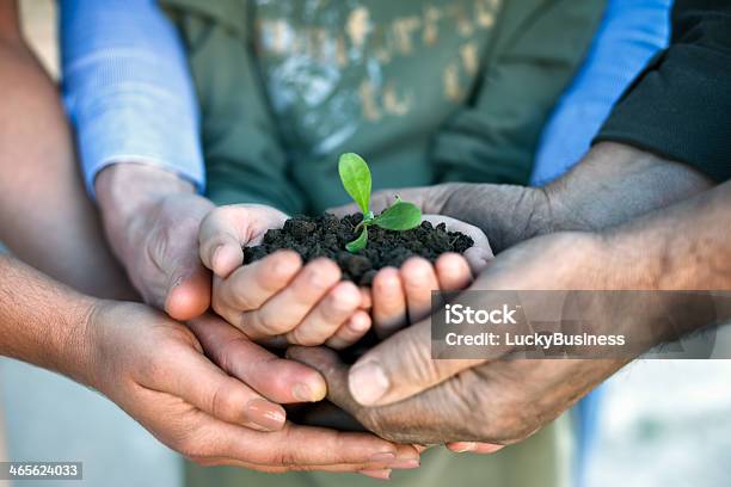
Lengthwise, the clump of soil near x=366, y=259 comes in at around 0.12 metres.
